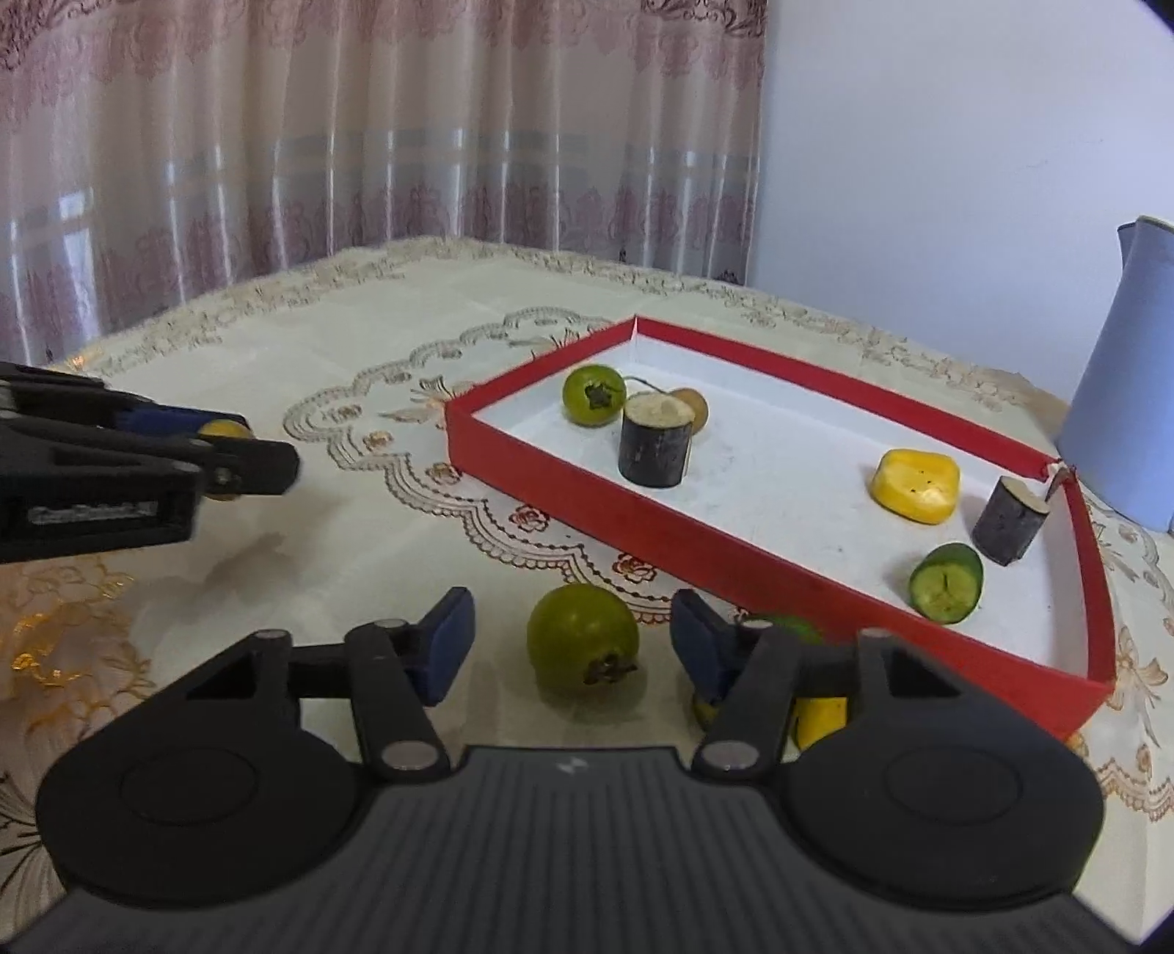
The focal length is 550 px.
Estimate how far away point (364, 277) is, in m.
0.58
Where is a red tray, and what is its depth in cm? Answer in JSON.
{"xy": [660, 543], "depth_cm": 20.3}
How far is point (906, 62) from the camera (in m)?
0.73
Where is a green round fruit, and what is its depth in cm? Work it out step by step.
Position in the image: (582, 638)
Opposite edges: (526, 647), (639, 635)
Apparent size = √((639 - 526)² + (647 - 635)²) = 114 px
True size ≈ 3.4 cm
Distance from the camera = focal length · true size / apparent size = 550 · 3.4 / 114 = 16.4 cm
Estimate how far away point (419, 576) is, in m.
0.20
